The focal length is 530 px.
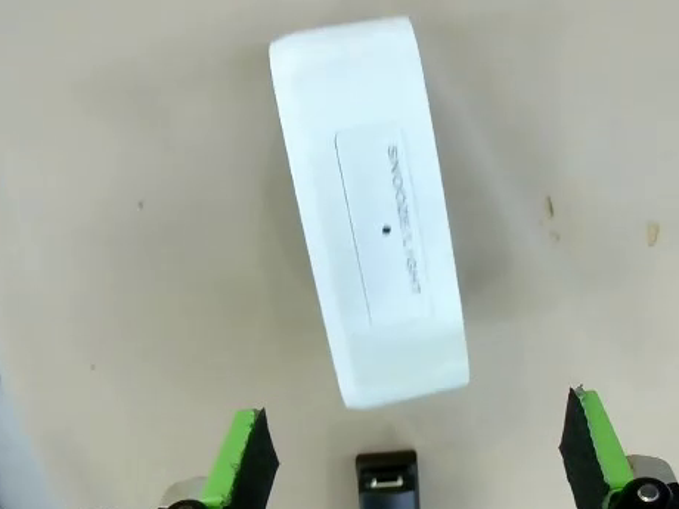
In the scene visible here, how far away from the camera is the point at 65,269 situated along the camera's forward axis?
25.6cm

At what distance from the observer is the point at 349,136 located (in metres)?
0.162

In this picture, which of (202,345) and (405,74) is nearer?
(405,74)

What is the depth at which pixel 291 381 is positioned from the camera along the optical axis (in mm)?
262

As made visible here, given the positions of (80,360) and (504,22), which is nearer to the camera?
(504,22)

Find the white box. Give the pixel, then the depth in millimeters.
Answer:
(371, 208), 167 millimeters

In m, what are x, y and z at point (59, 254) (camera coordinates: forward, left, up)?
(0.254, 0.147, 0.001)

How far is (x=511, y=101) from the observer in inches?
8.82

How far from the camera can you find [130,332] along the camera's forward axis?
0.262m

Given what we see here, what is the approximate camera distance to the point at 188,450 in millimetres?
277

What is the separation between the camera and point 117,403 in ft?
0.893

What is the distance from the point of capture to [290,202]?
241 millimetres

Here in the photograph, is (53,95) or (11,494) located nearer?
(53,95)

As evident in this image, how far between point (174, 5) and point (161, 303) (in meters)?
0.144

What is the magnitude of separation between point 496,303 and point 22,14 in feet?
0.935

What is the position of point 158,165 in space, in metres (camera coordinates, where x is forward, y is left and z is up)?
(0.240, 0.086, 0.042)

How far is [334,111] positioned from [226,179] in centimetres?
9.4

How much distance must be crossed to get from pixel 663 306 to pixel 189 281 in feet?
0.793
